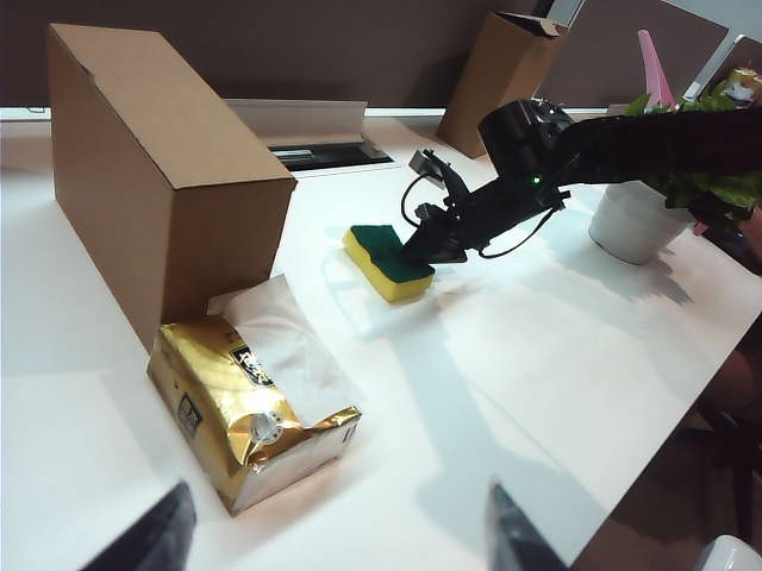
As viewed by the camera, the box at column 156, row 179 sits, relative to the gripper fingers, on the left.
Direction to move the gripper sideways, away from the tissue pack: right.
